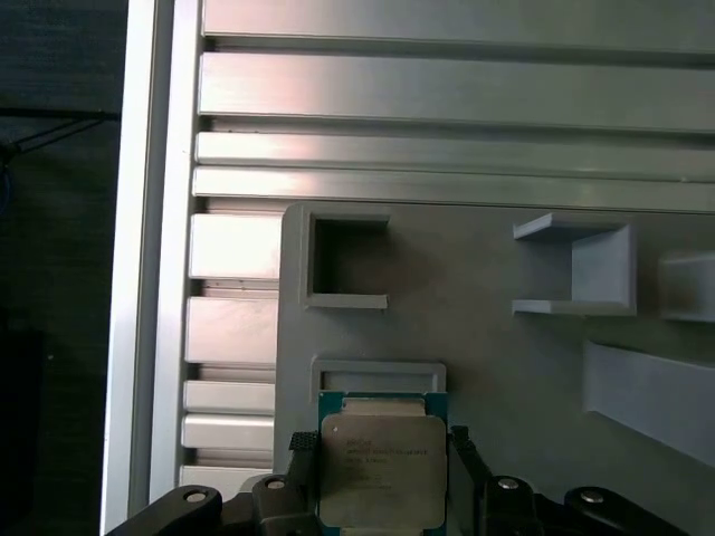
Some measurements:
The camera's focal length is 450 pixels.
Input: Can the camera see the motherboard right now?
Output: No
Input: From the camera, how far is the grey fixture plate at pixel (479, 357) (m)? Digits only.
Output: 0.203
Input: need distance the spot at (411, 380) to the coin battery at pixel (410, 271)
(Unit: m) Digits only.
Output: Can't see any coin battery
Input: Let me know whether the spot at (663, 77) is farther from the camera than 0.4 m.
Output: No
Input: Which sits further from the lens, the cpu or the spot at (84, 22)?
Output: spot at (84, 22)
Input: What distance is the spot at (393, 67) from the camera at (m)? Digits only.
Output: 0.215
